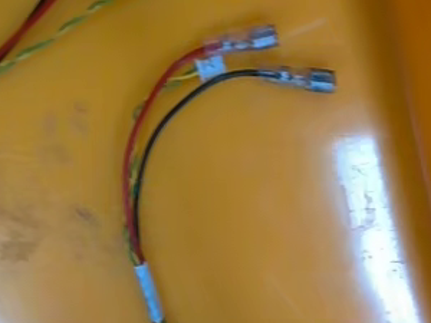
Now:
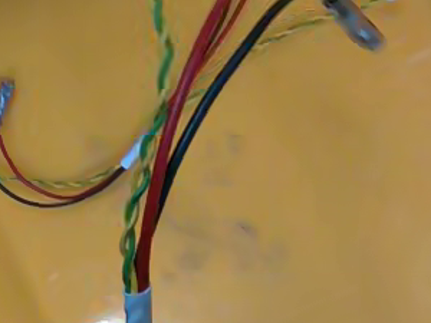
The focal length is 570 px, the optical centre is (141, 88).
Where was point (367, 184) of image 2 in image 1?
[231, 172]
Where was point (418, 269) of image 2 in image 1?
[275, 267]
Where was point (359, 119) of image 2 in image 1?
[232, 97]
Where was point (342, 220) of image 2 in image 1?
[198, 211]
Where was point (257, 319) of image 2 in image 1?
[90, 316]
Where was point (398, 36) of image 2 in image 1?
[290, 1]
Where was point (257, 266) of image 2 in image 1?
[95, 258]
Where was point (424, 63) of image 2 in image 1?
[315, 37]
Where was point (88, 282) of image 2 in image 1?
out of view
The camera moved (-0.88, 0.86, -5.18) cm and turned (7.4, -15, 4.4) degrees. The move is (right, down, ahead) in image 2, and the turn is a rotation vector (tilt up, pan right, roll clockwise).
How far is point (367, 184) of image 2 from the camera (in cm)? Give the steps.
In image 1: (231, 172)
Lens distortion: small
With the camera's turn undone = (231, 172) rotated by (-7.4, 15, -4.4) degrees = (410, 246)
Disparity in y = 246 - 184 = 62 px
Pixels from centre = 246 - 88 = 158 px
Depth = (focal length · move down - pixels from centre · move ahead) / disparity = (570 · 0.86 - 158 · (-5.18)) / 62 = (490.2 - (-818.44)) / 62 = 1308.64 / 62 = 21.1 cm
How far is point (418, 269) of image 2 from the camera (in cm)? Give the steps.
In image 1: (275, 267)
Lens distortion: small
With the camera's turn undone = (275, 267) rotated by (-7.4, 15, -4.4) degrees = (479, 359)
Disparity in y = 359 - 269 = 90 px
Pixels from centre = 359 - 88 = 271 px
Depth = (focal length · move down - pixels from centre · move ahead) / disparity = (570 · 0.86 - 271 · (-5.18)) / 90 = (490.2 - (-1403.78)) / 90 = 1893.98 / 90 = 21.0 cm
